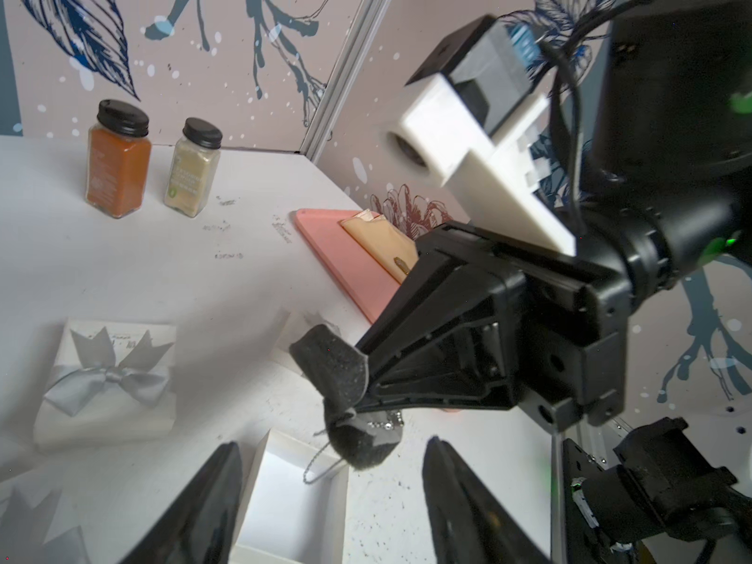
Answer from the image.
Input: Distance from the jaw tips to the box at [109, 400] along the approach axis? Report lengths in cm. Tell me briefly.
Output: Something like 8.2 cm.
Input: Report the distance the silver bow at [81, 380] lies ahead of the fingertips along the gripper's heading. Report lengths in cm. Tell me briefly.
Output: Roughly 8.5 cm ahead of the tips.
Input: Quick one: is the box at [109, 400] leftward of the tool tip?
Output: yes
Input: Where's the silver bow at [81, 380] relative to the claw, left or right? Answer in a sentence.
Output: I'm going with left.
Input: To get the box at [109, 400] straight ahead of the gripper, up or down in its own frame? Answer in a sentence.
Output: Move the gripper down.
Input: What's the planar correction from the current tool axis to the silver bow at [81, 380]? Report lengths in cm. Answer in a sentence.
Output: Shift 15.5 cm left and 5.5 cm down.
